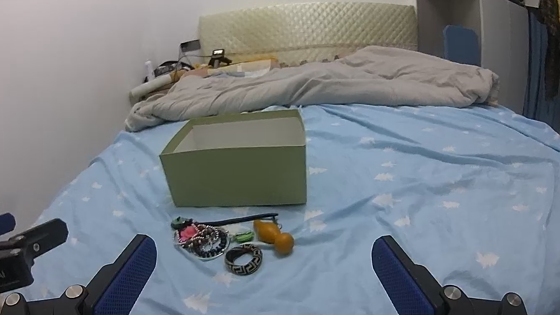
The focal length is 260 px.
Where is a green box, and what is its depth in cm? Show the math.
Location: (233, 160)
Opposite edges: (161, 163), (305, 156)
Span in the image = √((305 - 161)² + (163 - 156)²) = 144 px
True span ≈ 23.1 cm
Distance from the camera = focal length · true span / span in the image = 260 · 23.1 / 144 = 41.7 cm
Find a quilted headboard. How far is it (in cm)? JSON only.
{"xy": [307, 31], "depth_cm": 171.5}
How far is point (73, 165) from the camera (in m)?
1.067
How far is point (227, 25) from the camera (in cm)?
174.7
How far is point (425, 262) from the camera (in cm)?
25.9
